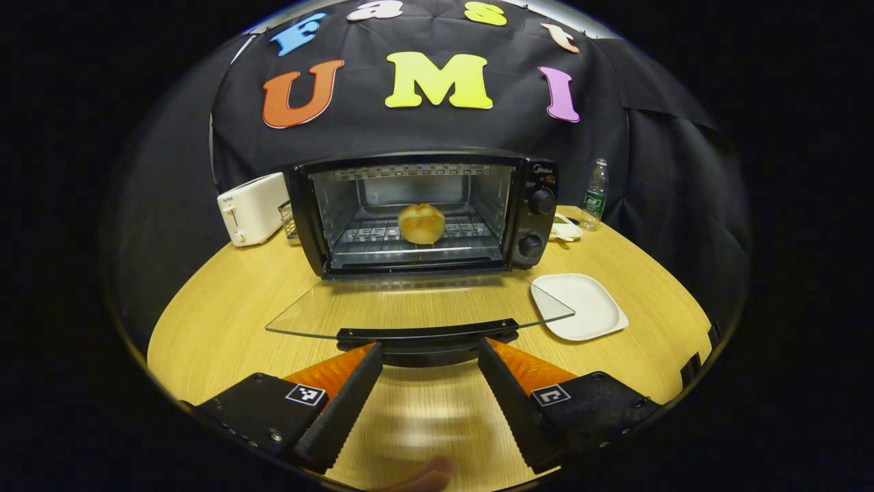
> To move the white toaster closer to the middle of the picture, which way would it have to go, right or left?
right
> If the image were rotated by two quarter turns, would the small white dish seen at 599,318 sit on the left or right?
left
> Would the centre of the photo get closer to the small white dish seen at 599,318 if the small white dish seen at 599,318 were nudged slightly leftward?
yes
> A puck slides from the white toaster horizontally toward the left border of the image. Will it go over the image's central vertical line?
no
